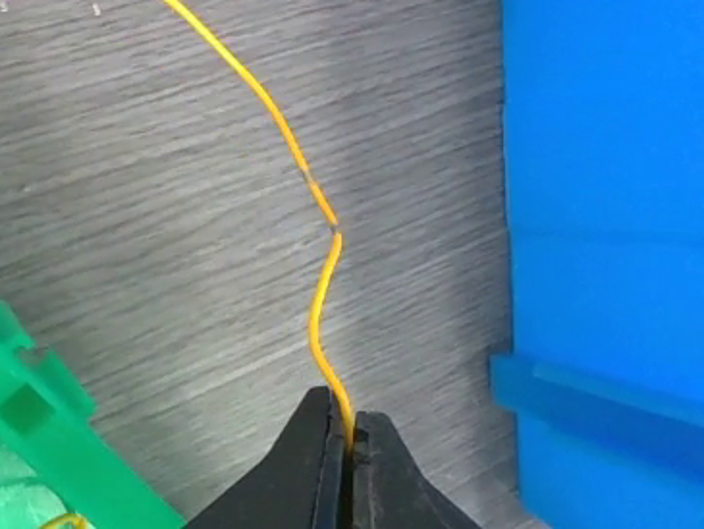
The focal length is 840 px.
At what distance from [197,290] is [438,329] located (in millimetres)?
76

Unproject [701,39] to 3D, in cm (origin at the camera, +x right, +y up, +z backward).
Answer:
(7.6, 4.9, -18.3)

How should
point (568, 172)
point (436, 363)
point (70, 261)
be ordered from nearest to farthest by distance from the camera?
point (70, 261) < point (568, 172) < point (436, 363)

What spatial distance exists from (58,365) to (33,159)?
0.05 meters

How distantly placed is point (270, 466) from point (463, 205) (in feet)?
0.53

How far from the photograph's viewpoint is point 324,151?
0.23 metres

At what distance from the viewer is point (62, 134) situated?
0.662ft

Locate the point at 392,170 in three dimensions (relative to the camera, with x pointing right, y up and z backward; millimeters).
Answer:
(12, 27, -242)

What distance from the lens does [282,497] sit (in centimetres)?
9.3

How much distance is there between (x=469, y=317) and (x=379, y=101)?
0.235ft

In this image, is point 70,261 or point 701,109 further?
point 70,261

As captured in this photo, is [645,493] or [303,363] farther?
[303,363]

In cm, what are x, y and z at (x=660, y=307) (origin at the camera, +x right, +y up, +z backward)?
(7.4, -1.1, -19.9)

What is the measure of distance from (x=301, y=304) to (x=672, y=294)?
3.83 inches

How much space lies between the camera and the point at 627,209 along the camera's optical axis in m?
0.21

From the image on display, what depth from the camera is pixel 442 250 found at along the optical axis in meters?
0.25

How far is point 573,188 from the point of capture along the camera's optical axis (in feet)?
0.75

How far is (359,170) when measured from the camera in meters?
0.24

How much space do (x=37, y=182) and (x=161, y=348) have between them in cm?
5.1

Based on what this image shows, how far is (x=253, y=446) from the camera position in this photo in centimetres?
23.0

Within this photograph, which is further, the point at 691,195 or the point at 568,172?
the point at 568,172

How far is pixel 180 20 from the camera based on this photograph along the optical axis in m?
0.21

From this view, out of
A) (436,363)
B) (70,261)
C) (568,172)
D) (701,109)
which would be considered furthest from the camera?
(436,363)
